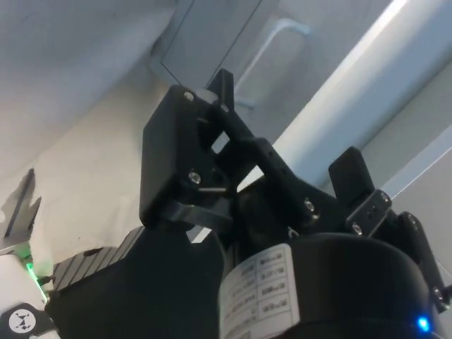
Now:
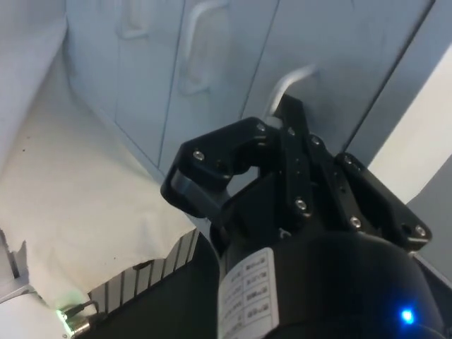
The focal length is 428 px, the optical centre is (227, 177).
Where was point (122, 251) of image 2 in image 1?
[88, 232]
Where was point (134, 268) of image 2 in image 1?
[84, 254]
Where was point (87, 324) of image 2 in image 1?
[48, 298]
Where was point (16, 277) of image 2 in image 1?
[6, 236]
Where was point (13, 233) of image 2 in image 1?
[39, 186]
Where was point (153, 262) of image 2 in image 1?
[100, 251]
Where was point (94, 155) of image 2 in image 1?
[125, 130]
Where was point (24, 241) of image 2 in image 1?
[39, 198]
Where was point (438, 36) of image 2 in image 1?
out of view
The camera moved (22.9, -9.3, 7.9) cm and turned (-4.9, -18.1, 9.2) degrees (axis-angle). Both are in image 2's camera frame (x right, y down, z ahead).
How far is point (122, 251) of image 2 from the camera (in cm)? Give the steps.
In image 1: (88, 232)
Lens distortion: small
Without the rotation = (88, 232) rotated by (4.9, 18.1, -9.2) degrees = (235, 203)
Shift in x = 235 - 122 = 113 px
Pixels from centre = 235 - 227 = 8 px
Depth = (focal length * move right - pixels from centre * move ahead) / shift = (428 * 22.9 - 8 * 7.9) / 113 = (9801.2 - 63.2) / 113 = 9738 / 113 = 86.2 cm
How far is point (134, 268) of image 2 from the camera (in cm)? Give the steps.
In image 1: (84, 254)
Lens distortion: small
Without the rotation = (84, 254) rotated by (4.9, 18.1, -9.2) degrees = (235, 224)
Shift in x = 235 - 134 = 101 px
Pixels from centre = 235 - 227 = 8 px
Depth = (focal length * move right - pixels from centre * move ahead) / shift = (428 * 22.9 - 8 * 7.9) / 101 = (9801.2 - 63.2) / 101 = 9738 / 101 = 96.4 cm
